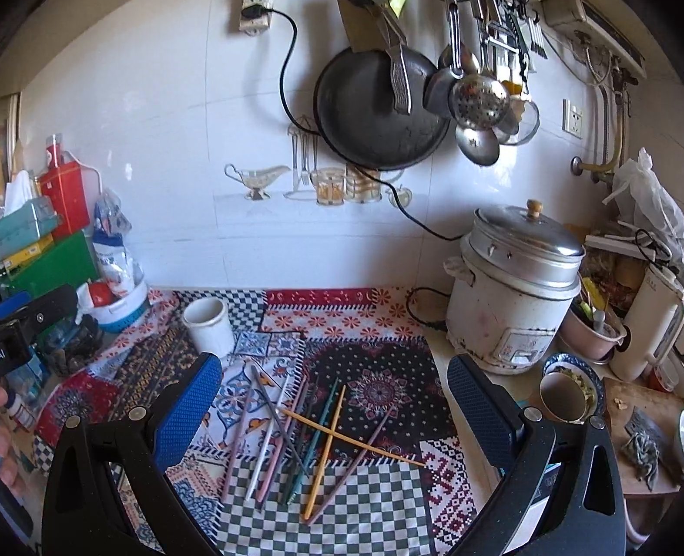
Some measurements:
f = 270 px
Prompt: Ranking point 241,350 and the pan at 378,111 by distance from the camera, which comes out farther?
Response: point 241,350

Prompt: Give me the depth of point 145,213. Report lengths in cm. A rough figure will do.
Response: 50

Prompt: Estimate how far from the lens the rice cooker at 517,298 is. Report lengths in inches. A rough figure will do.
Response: 14

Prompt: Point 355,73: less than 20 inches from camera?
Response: Yes.

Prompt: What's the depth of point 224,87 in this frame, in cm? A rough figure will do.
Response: 38

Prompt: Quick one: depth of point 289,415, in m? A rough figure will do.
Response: 0.37

